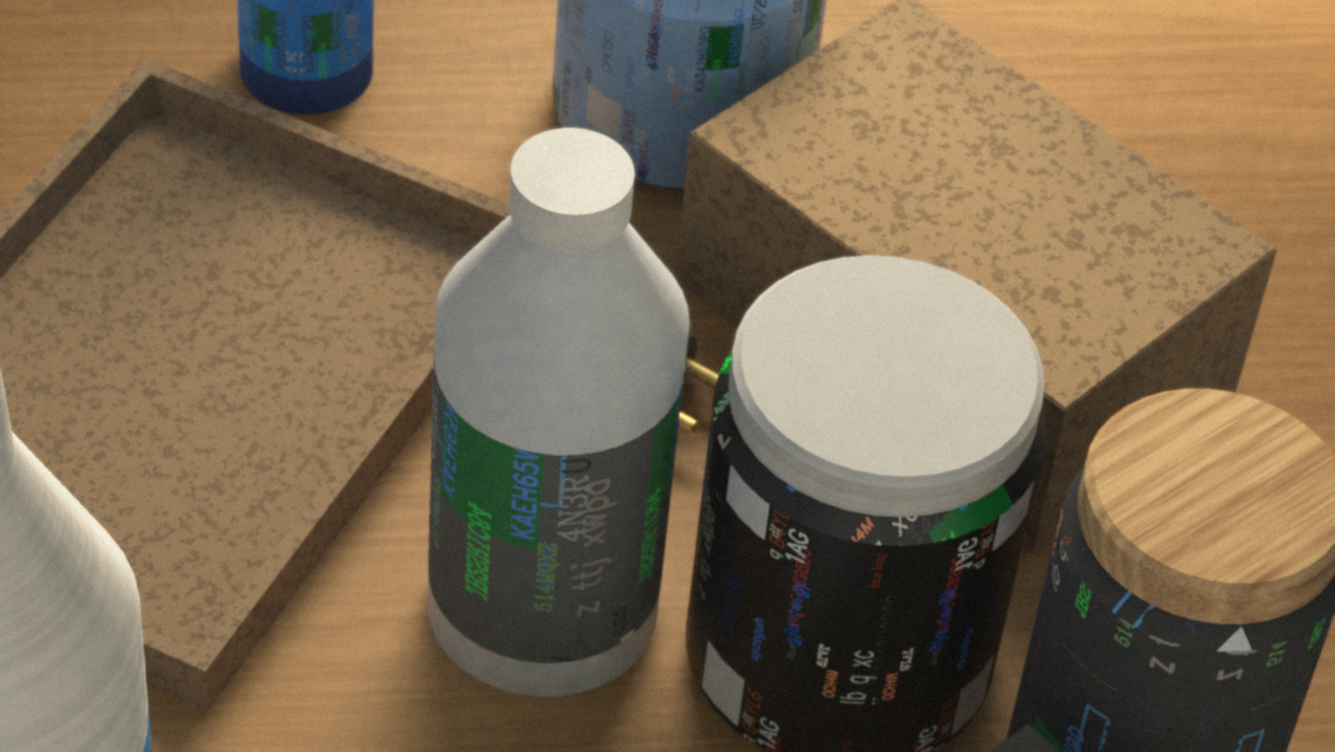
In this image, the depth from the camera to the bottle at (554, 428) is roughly 84.1cm.
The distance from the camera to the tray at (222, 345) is 99.7cm.
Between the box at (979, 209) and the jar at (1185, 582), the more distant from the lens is the box.
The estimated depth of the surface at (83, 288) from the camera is 100.8cm.
